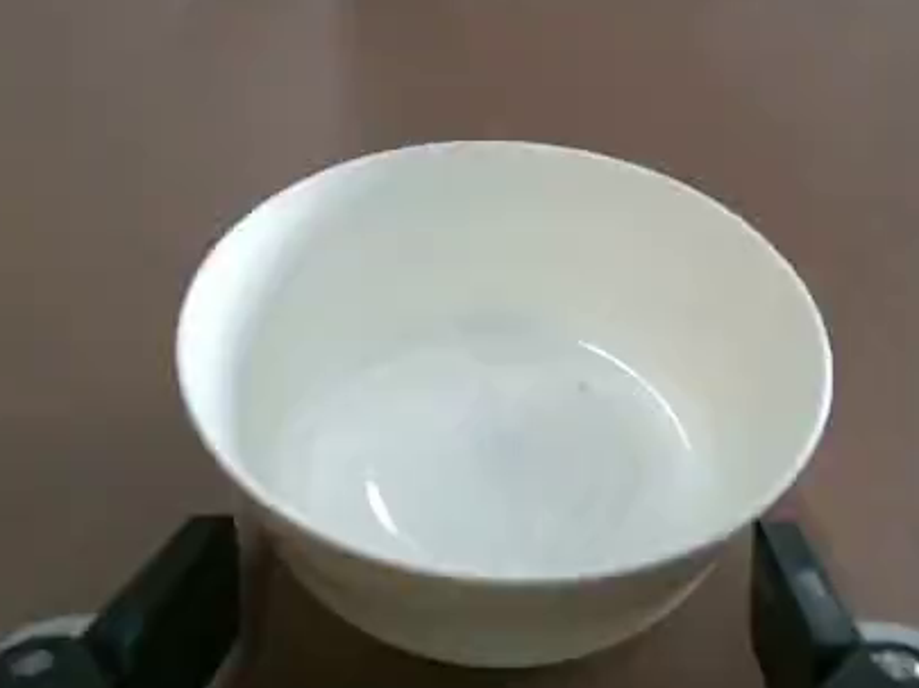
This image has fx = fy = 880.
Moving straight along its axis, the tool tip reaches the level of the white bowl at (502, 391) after 3.8 centimetres.
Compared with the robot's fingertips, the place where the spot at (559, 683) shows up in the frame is lower.
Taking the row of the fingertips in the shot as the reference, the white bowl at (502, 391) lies above it.
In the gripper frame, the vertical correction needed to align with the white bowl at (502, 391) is 1.4 centimetres up.
